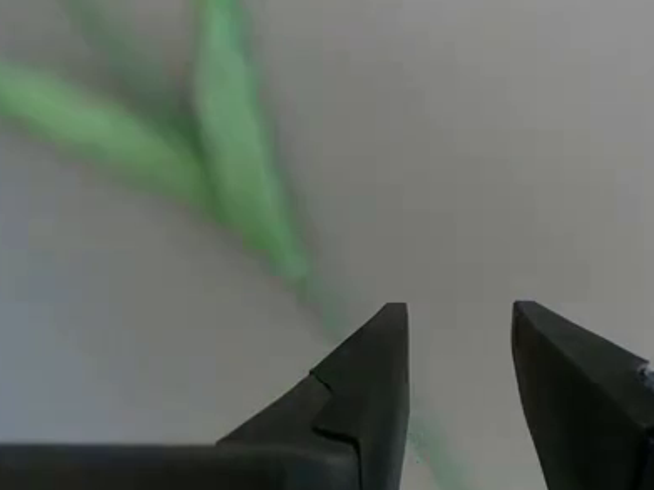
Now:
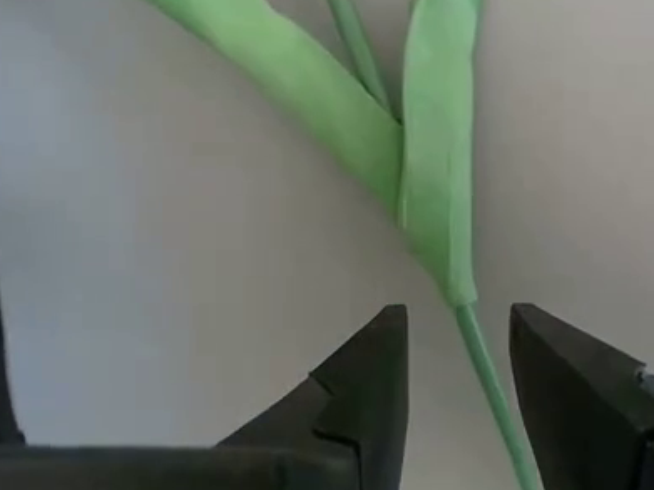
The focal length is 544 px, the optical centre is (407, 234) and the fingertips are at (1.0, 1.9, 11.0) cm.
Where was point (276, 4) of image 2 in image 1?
[88, 102]
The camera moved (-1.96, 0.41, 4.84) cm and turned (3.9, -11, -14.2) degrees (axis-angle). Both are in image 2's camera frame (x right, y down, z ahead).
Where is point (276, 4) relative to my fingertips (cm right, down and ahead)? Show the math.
In image 1: (88, 102)
Lens distortion: small
Without the rotation = (88, 102) rotated by (-3.9, 11, 14.2) degrees = (251, 95)
Shift in y = 95 - 4 = 91 px
Pixels from centre = 95 - 234 = -139 px
Depth = (focal length * move down - pixels from centre * move ahead) / shift = (544 * 0.41 - (-139) * 4.84) / 91 = (223.04 - (-672.76)) / 91 = 895.8 / 91 = 9.8 cm
Right of the camera = (x - centre x) * depth / focal length = (276 - 407) * 9.8 / 544 = -2.4 cm
Down from the camera = (y - centre y) * depth / focal length = (4 - 234) * 9.8 / 544 = -4.1 cm
Offset = (right, down, depth) - fingertips = (-2.4, -4.1, 9.8) - (1.0, 1.9, 11.0) = (-3.4, -6.0, -1.2) cm
If I closed now, would that point be between the fingertips? no
